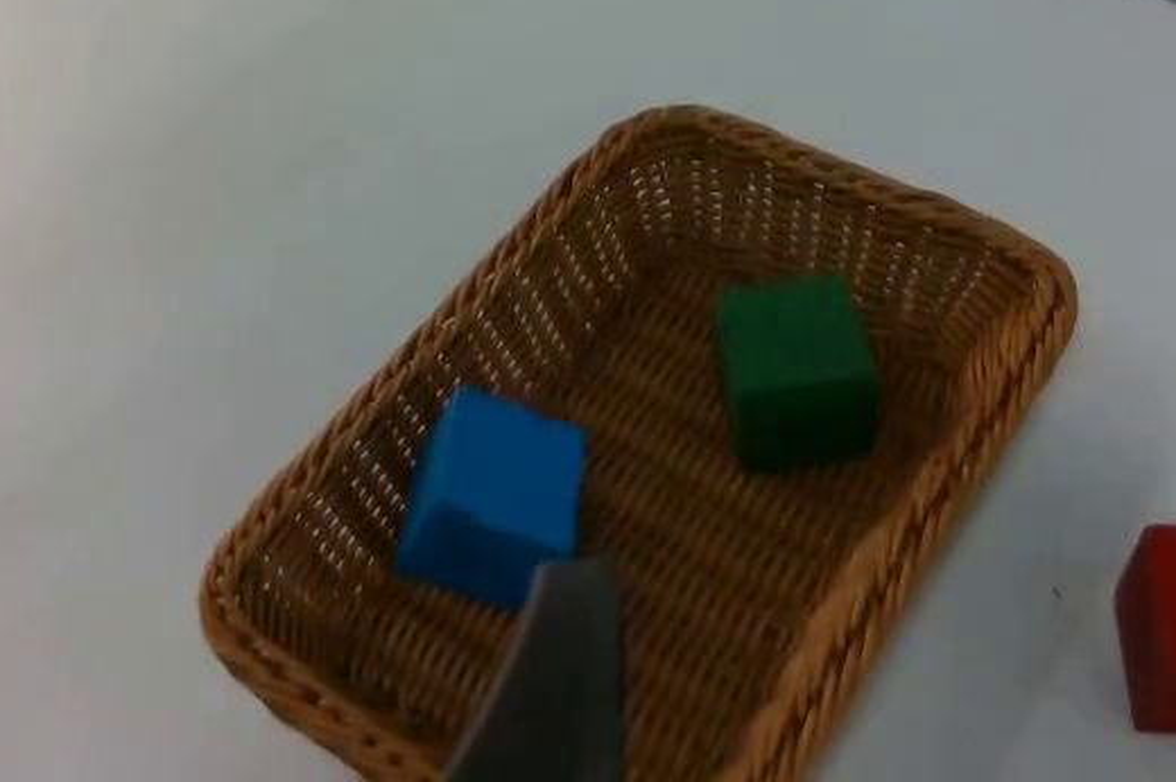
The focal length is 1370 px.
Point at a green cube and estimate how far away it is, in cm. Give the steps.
Pixel: (799, 369)
Endpoints: (784, 280), (813, 465)
Size in pixels = √((813 - 784)² + (465 - 280)²) = 187 px
Physical size ≈ 7.0 cm
Depth = focal length × physical size / size in pixels = 1370 × 7.0 / 187 = 51.3 cm
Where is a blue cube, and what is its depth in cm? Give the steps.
Pixel: (503, 466)
Endpoints: (467, 595), (528, 411)
Size in pixels = √((528 - 467)² + (595 - 411)²) = 194 px
Physical size ≈ 6.9 cm
Depth = focal length × physical size / size in pixels = 1370 × 6.9 / 194 = 48.7 cm
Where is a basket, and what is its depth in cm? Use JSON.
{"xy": [767, 584], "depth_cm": 49.0}
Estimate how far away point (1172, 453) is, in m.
0.519
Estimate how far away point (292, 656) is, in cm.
43.2
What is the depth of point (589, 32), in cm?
71.6
